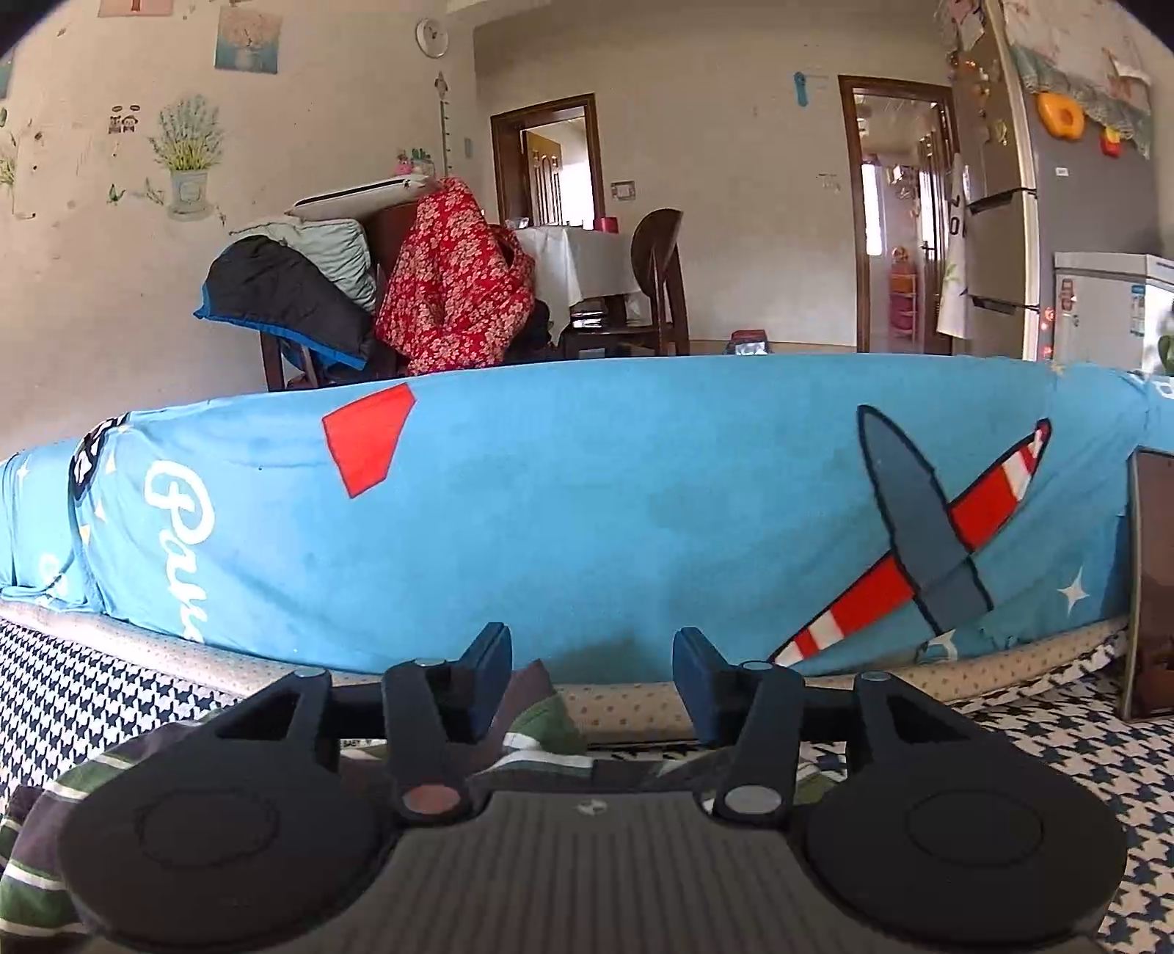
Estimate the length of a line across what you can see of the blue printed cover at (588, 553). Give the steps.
Physical span ≈ 16.7 cm
Edge pixels: (583, 361), (592, 682)
Span in pixels = √((592 - 583)² + (682 - 361)²) = 321 px
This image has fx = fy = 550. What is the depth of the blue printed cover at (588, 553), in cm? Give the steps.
Distance = focal length · physical span / span in pixels = 550 · 16.7 / 321 = 28.6 cm
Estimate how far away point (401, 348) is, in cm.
120.1
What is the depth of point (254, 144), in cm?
131.5
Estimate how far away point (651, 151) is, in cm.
309.2
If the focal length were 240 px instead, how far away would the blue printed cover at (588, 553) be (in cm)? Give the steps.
Distance = focal length · physical span / span in pixels = 240 · 16.7 / 321 = 12.5 cm
